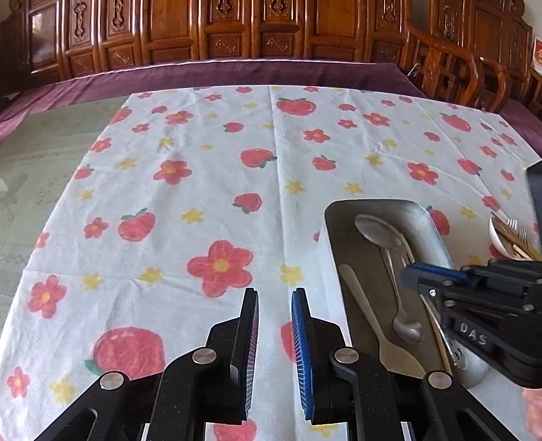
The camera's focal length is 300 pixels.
which one is more distant the surface at (392, 61) or the surface at (15, 221) -> surface at (392, 61)
The surface at (248, 347) — depth in cm? No need to be exact. -> 9
Calculate the distance from the small spoon @ (407, 326) to the pale wide utensil @ (375, 331). (Unit: cm) No need to be exact. -> 3
how far away is the small spoon @ (407, 326) from the camera in this shot
(Unit: cm) No need to be exact. -> 25
How far away does the surface at (290, 406) sit from the point where this was shot in cm? No need to be exact. -> 22
is the pale wide utensil @ (375, 331) closer than 16 centimetres to the camera
Yes or no? -> no
What's the distance to the tray @ (375, 205) from the camera position in cm? No need to be exact. -> 31
